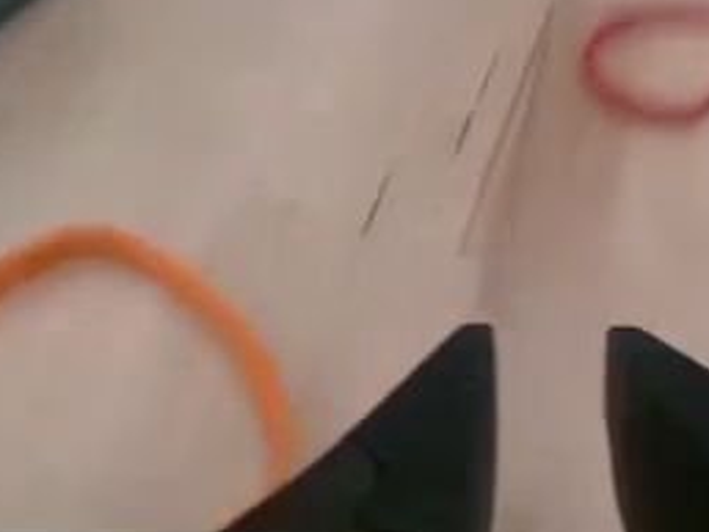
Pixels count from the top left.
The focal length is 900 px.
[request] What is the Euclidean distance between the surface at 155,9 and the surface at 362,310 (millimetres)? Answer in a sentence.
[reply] The segment joining the surface at 155,9 and the surface at 362,310 has a length of 75 millimeters.
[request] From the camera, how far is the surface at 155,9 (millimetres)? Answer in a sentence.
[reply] The surface at 155,9 is at a depth of 176 millimeters.
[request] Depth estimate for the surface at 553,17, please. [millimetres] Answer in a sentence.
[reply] The distance from the camera to the surface at 553,17 comes out to 182 millimeters.
